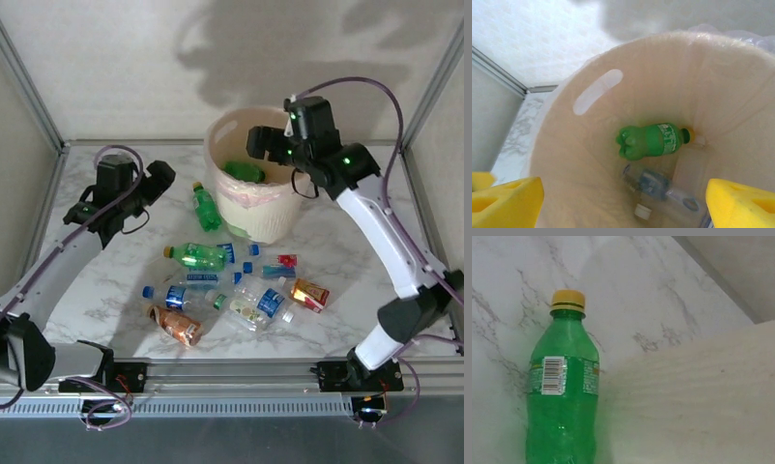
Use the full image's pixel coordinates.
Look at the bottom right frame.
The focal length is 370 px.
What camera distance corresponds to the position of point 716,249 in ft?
1.845

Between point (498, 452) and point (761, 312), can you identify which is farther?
point (761, 312)

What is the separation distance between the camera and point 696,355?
296 mm

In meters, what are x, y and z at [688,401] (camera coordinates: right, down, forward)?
(0.046, 0.036, 0.258)

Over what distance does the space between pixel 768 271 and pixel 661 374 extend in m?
0.361

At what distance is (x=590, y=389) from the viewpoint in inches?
11.97

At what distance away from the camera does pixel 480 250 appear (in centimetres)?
31.7

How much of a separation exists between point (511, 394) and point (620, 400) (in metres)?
0.096

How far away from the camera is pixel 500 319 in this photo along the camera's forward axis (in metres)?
0.322

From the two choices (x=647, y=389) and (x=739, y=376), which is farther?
(x=647, y=389)

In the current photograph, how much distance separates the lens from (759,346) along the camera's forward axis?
249 mm

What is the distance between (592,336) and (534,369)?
99 mm

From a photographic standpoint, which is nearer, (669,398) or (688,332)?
(669,398)

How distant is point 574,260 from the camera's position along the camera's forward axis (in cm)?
38.6

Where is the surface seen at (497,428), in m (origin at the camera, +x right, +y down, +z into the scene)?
(-0.106, 0.066, 0.307)

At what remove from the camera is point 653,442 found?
0.268m

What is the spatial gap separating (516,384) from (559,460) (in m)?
0.080
